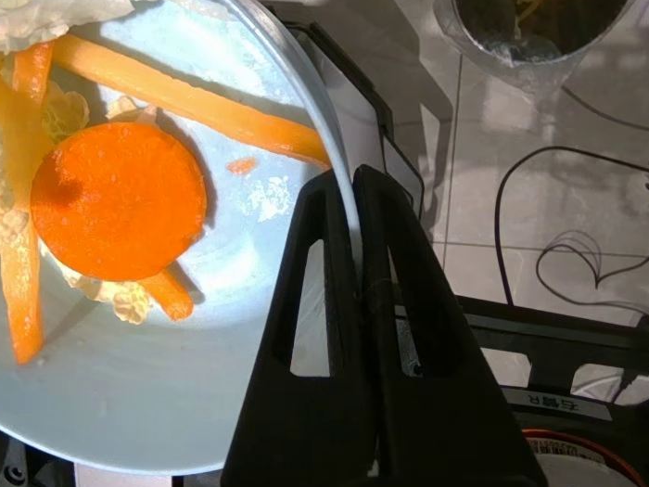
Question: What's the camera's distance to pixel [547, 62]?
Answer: approx. 0.710 m

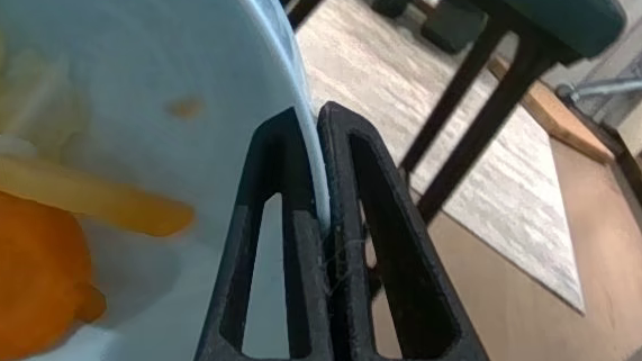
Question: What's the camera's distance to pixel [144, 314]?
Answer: approx. 0.167 m

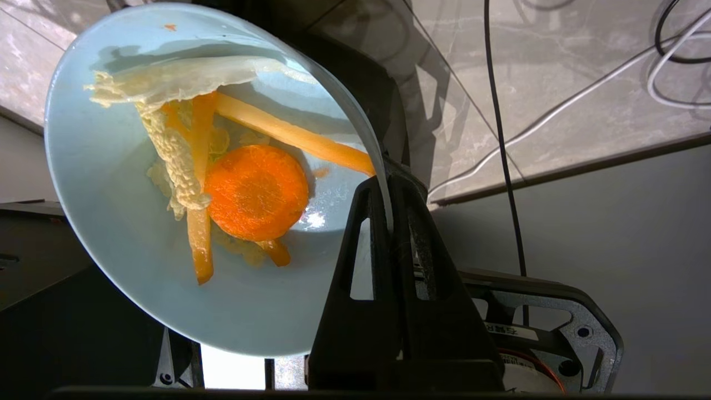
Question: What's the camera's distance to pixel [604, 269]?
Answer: approx. 0.675 m

